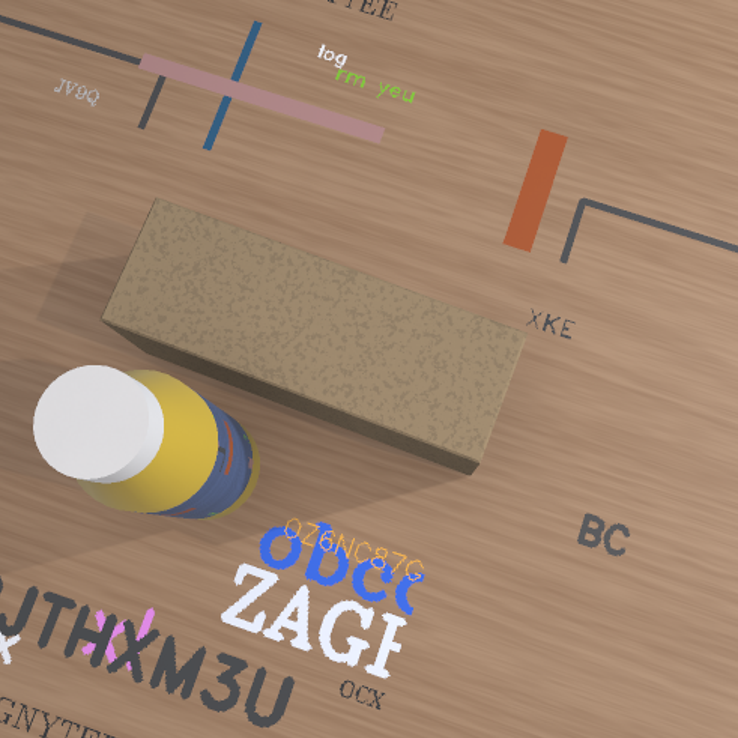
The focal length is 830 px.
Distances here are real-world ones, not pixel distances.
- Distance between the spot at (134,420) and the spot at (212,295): 3.4 inches
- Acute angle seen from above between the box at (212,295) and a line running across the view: 21°
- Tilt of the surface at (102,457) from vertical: 90°
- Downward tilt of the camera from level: 77°
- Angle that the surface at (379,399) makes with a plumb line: 90°
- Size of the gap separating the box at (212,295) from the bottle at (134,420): 0.5 inches
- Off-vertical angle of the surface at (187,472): 19°
